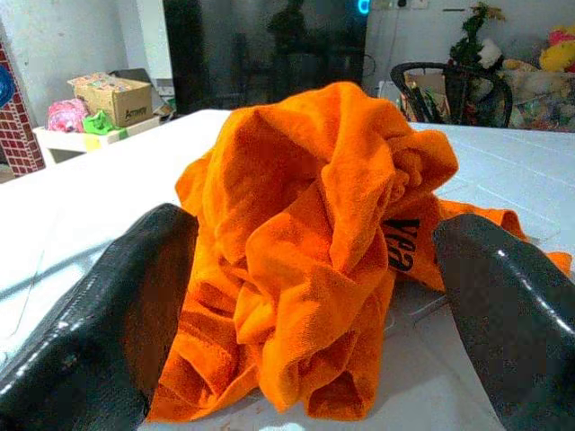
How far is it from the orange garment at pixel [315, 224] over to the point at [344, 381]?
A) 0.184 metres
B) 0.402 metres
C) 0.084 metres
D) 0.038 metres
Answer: C)
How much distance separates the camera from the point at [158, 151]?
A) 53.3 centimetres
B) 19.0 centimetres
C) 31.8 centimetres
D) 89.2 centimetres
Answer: A)
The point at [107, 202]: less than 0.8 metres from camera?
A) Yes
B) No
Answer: A)
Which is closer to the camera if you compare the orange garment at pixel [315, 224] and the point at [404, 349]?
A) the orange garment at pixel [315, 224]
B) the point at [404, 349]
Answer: A)
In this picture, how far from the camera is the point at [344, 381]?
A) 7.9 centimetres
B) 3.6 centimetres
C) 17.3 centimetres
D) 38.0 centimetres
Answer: C)
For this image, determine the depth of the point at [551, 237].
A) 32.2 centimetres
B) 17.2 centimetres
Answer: A)
